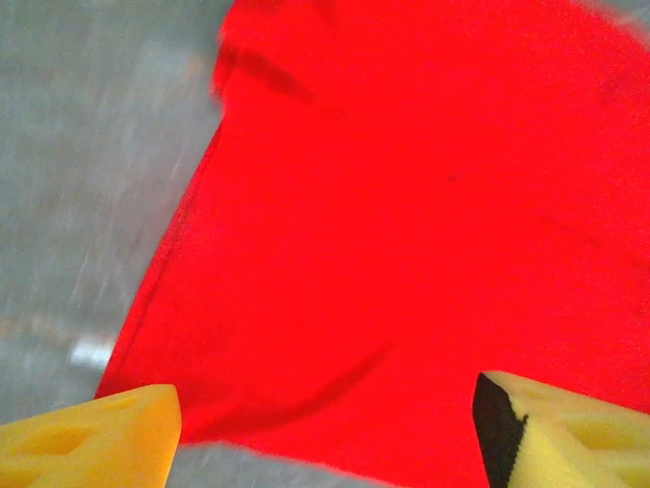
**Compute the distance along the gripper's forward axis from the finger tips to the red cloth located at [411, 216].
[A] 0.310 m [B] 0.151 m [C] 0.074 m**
B

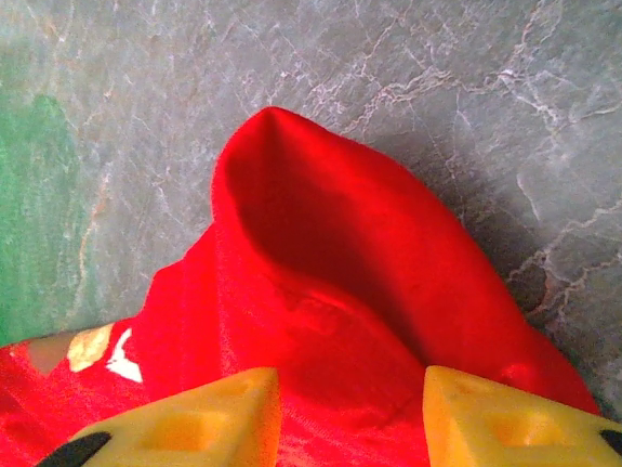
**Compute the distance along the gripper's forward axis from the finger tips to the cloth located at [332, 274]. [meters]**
0.016 m.

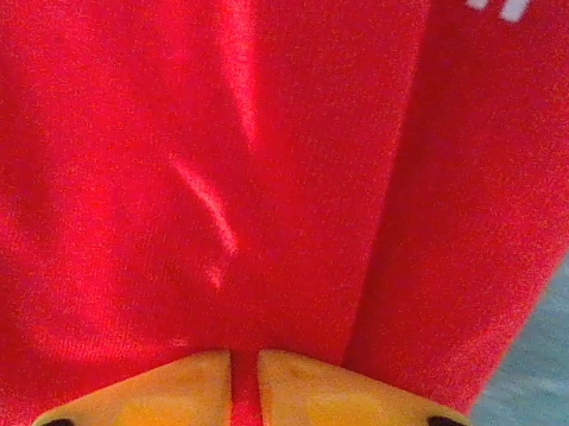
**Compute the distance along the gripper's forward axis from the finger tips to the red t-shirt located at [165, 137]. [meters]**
0.008 m.

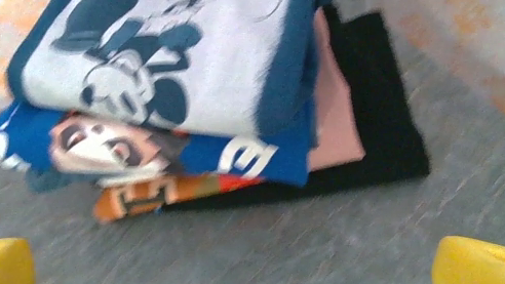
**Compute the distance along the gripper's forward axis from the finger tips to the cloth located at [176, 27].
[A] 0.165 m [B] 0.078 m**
A

